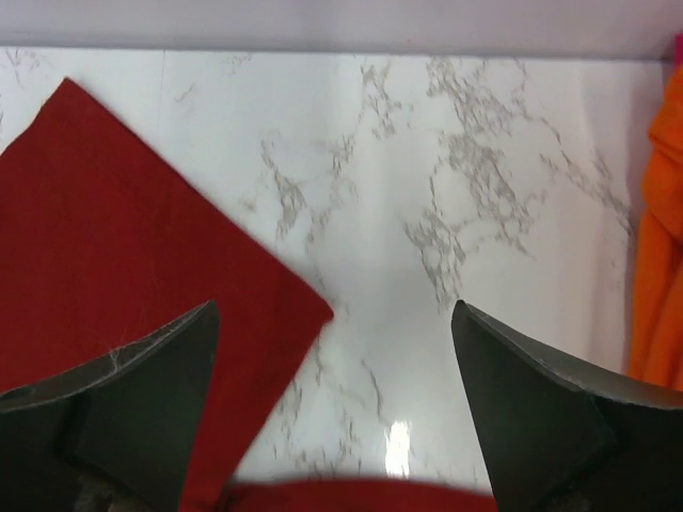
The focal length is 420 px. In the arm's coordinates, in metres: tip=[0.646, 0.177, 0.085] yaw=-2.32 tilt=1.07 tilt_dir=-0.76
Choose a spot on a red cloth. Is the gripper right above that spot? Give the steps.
Red cloth: at (114, 248)
Going straight down, the gripper lands at: (333, 323)
Gap right in the picture: about -0.110 m
Gap up in the picture: about 0.038 m
Picture right, in the arm's axes = (cos(yaw), sin(yaw)) = (cos(-2.32), sin(-2.32)) = (-0.681, -0.732)
Picture up, in the arm's axes = (-sin(yaw), cos(yaw)) = (0.732, -0.681)
Move = gap right * picture right + gap up * picture up = -0.110 * (-0.681, -0.732) + 0.038 * (0.732, -0.681) = (0.103, 0.055) m
Target = tip + move = (0.646, 0.177) + (0.103, 0.055) = (0.749, 0.232) m
Length of the move = sqrt(0.103^2 + 0.055^2) = 0.117 m
Lined up (within 0.02 m)? 0.117 >= 0.02, so no
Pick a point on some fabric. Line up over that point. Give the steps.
Fabric: at (657, 290)
Going straight down, the gripper lands at: (333, 323)
Gap right in the picture: about 0.144 m
Gap up in the picture: about 0.011 m
Picture right, in the arm's axes = (cos(yaw), sin(yaw)) = (cos(-2.32), sin(-2.32)) = (-0.681, -0.732)
Picture up, in the arm's axes = (-sin(yaw), cos(yaw)) = (0.732, -0.681)
Move = gap right * picture right + gap up * picture up = 0.144 * (-0.681, -0.732) + 0.011 * (0.732, -0.681) = (-0.090, -0.113) m
Target = tip + move = (0.646, 0.177) + (-0.090, -0.113) = (0.556, 0.064) m
Length of the move = sqrt((-0.090)^2 + (-0.113)^2) = 0.144 m
Lined up before the move (within 0.02 m)? 0.144 >= 0.02, so no
